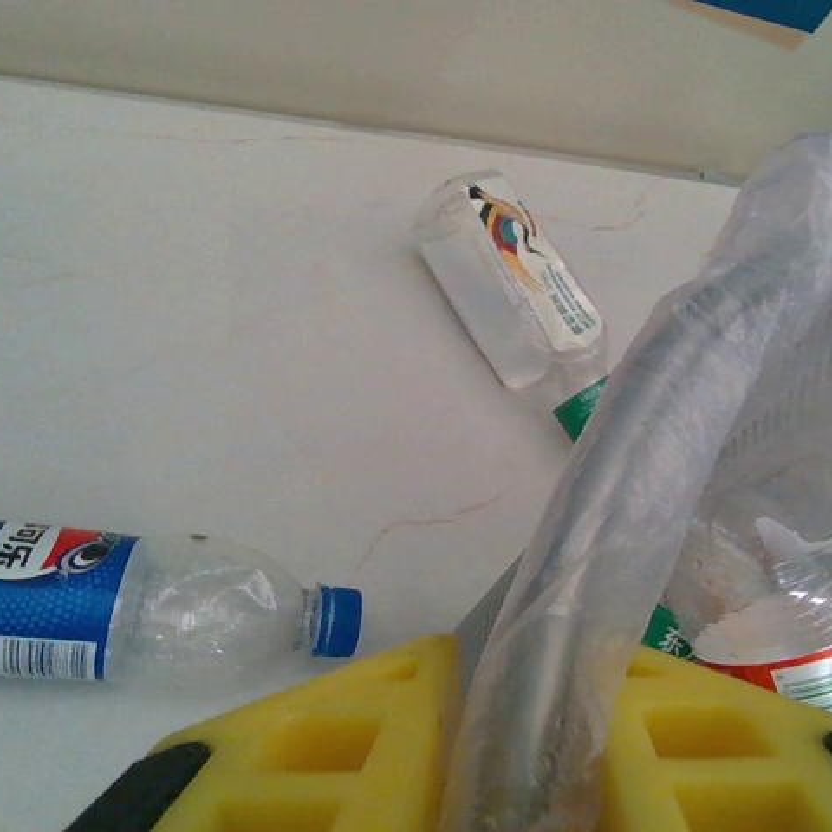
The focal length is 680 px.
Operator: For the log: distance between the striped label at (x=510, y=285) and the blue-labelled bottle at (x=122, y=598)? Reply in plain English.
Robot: As the crow flies, the striped label to the blue-labelled bottle is 9.8 inches.
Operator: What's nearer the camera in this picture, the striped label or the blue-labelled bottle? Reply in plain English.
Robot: Out of the striped label and the blue-labelled bottle, closest to the camera is the blue-labelled bottle.
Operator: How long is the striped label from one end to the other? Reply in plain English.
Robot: Tip to tip, the striped label measures about 4.6 inches.
